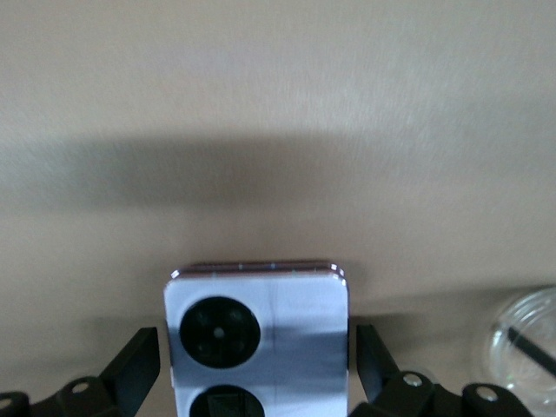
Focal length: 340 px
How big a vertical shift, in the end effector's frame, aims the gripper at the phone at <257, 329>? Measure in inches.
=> Moving 0.5 inches up aligns it.
